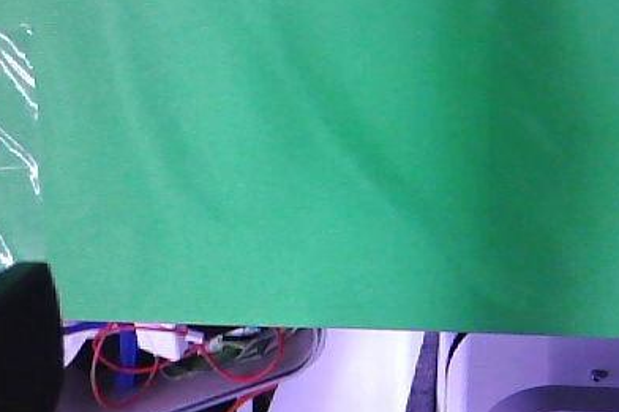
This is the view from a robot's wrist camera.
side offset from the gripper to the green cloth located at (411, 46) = Right 2.6 cm
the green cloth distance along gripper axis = 21.0 cm
